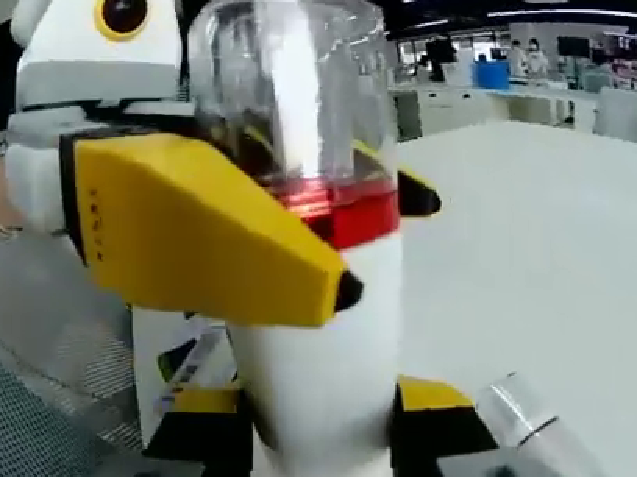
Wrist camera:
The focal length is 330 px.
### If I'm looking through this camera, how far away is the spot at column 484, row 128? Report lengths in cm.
Somewhere near 84.4 centimetres.

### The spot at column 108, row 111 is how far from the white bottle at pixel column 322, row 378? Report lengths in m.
It's about 0.127 metres.

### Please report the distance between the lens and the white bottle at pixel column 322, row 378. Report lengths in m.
I'd say 0.069 metres.

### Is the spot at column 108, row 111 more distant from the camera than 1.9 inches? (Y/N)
Y

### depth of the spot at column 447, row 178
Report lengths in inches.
Somewhere near 20.1 inches.

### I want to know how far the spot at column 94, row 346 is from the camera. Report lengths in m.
Maybe 0.258 metres.

